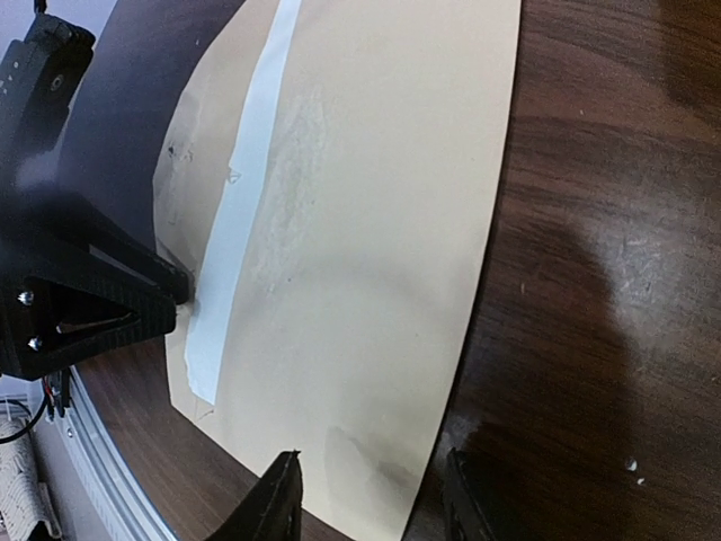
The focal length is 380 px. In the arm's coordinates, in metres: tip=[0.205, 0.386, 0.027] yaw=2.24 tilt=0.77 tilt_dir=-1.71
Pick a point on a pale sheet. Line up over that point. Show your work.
Pale sheet: pixel (364, 259)
Going straight down, the gripper lands at: (398, 456)
Gap right in the image ~ -0.010 m
Gap up in the image ~ 0.059 m
Image right, in the arm's axes = (cos(yaw), sin(yaw)) = (cos(2.24), sin(2.24)) = (-0.620, 0.784)
Image up, in the arm's axes = (-sin(yaw), cos(yaw)) = (-0.784, -0.620)
Move = gap right * image right + gap up * image up = -0.010 * (-0.620, 0.784) + 0.059 * (-0.784, -0.620) = (-0.040, -0.044) m
Target = tip + move = (0.205, 0.386) + (-0.040, -0.044) = (0.165, 0.342) m
Length of the move = sqrt((-0.040)**2 + (-0.044)**2) = 0.059 m
Lined up to begin with (within 0.02 m)? 0.059 >= 0.02, so no
